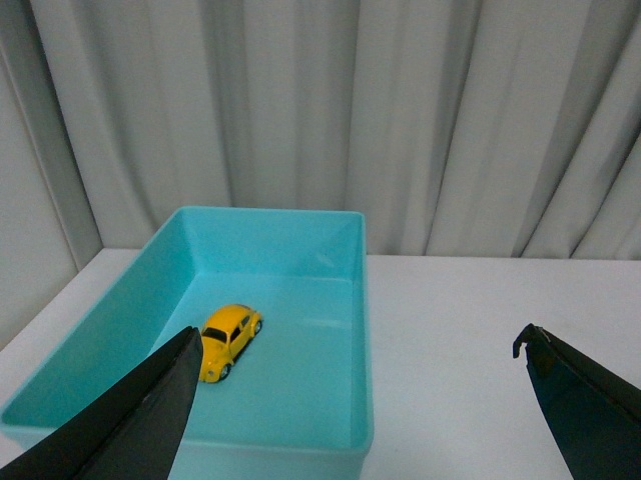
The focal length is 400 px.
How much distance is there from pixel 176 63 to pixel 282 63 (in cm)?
11.6

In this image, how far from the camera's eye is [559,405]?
0.086 meters

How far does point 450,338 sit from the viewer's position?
45.8 centimetres

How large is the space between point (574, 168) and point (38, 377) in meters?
0.589

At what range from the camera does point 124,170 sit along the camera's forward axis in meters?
0.516

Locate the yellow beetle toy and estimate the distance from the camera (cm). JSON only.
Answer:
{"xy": [228, 342], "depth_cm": 37.9}

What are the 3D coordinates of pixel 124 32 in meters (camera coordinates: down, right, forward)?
(-0.233, -0.213, 0.432)

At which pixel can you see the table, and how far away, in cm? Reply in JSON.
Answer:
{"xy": [472, 330], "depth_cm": 47.1}

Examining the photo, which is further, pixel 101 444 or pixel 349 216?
pixel 349 216

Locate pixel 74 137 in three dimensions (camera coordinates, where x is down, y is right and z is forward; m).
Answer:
(-0.134, -0.302, 0.488)

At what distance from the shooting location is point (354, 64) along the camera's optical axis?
1.451 ft

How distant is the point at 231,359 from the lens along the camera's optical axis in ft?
1.293

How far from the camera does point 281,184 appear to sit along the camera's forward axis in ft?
1.711

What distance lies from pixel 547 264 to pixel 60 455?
25.55 inches

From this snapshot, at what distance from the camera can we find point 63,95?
0.457 m

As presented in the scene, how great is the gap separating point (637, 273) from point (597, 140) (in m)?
0.235

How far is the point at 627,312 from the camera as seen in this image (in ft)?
1.646

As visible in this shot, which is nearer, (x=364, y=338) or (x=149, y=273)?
(x=364, y=338)

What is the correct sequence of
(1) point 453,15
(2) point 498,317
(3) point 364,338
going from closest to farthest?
(3) point 364,338, (1) point 453,15, (2) point 498,317

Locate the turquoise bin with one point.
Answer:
(270, 216)
